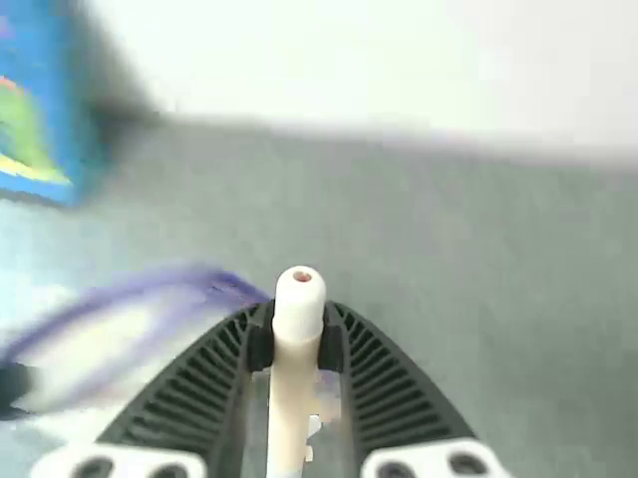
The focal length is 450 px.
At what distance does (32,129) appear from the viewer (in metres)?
0.503

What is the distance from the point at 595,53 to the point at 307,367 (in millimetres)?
383

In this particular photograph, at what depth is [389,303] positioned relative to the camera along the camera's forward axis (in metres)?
0.408

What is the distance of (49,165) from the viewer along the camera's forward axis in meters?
0.514

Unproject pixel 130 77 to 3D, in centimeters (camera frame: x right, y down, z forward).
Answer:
(-23.8, -19.4, 53.8)

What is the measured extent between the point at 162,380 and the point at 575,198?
0.441 m

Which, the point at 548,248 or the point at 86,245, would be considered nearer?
the point at 548,248

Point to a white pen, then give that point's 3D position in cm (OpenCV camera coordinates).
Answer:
[296, 340], at (-0.9, 2.8, 12.3)

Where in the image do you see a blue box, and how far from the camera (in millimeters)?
(40, 111), 490 millimeters

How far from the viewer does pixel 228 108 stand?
53.8cm

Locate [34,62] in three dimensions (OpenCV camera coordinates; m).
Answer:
(-0.308, -0.185, 0.468)

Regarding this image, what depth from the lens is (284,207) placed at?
48.8 cm

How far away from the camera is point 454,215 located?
1.466 ft

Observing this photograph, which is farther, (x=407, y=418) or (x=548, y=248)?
(x=548, y=248)

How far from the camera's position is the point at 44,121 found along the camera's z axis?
49.4 centimetres

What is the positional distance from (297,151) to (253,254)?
142 millimetres

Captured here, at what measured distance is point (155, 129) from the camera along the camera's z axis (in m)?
0.590

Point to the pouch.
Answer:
[121, 330]

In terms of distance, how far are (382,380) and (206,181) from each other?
46.9cm

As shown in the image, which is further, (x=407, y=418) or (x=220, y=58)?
(x=220, y=58)
